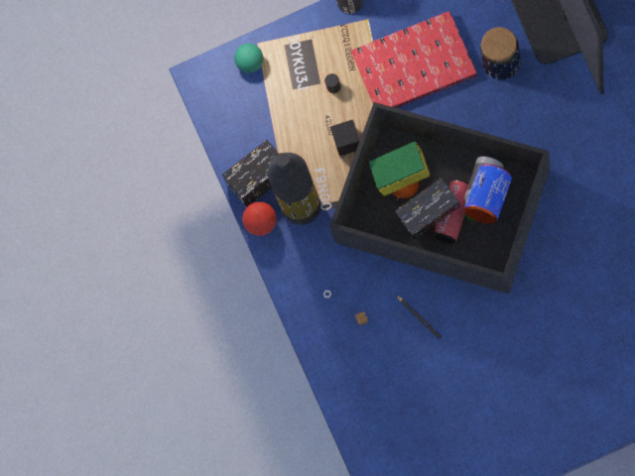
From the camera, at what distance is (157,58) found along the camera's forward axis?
599.3cm

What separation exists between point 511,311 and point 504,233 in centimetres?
17.8

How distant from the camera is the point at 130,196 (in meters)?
5.885

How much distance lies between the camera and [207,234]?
229.49 inches

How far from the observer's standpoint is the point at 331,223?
503.1 cm

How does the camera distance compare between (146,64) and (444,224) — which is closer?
(444,224)

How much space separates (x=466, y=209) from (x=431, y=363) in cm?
34.4

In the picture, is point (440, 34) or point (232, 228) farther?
point (232, 228)

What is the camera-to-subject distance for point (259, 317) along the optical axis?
5746 millimetres

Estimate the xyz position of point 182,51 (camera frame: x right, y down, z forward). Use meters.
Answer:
(-0.348, -0.480, 5.990)

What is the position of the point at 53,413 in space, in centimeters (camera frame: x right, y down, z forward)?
(-65.0, 43.1, 573.7)

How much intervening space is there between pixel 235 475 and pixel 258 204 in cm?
82.3

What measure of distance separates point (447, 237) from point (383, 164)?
0.213 meters

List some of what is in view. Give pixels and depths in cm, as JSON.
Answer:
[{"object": "box", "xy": [251, 174], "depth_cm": 514.4}, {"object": "jar", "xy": [500, 54], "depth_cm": 510.6}]

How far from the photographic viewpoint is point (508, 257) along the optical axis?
5081 mm

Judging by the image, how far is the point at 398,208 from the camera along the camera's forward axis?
16.885 feet

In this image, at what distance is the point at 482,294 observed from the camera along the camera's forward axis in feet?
16.623

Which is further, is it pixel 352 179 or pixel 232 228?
pixel 232 228
